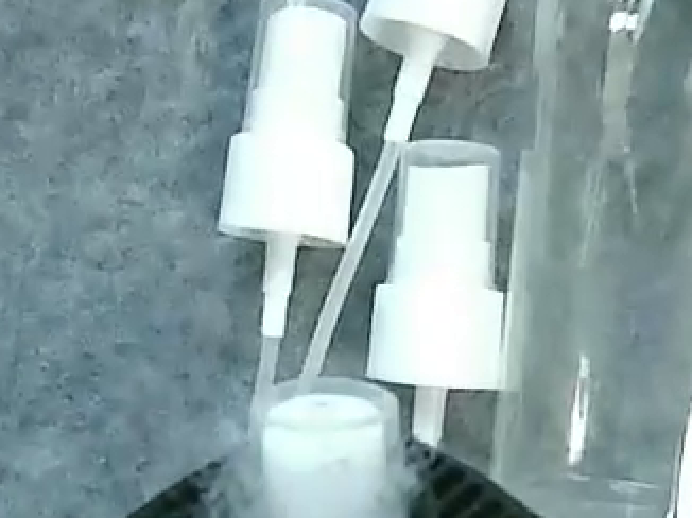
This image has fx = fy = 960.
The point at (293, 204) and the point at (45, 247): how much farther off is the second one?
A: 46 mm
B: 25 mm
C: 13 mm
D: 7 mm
B: 25 mm
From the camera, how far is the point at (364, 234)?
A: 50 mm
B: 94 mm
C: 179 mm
C: 179 mm
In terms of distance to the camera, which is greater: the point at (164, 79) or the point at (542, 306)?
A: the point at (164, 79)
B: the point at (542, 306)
A: the point at (164, 79)
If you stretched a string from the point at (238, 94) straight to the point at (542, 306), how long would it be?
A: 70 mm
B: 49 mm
A: 70 mm
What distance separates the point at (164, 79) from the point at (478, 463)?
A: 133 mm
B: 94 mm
B: 94 mm
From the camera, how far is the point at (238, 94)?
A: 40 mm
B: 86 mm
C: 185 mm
C: 185 mm
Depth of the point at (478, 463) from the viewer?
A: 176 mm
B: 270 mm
A: 176 mm
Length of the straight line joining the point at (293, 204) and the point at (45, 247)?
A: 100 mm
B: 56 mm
B: 56 mm
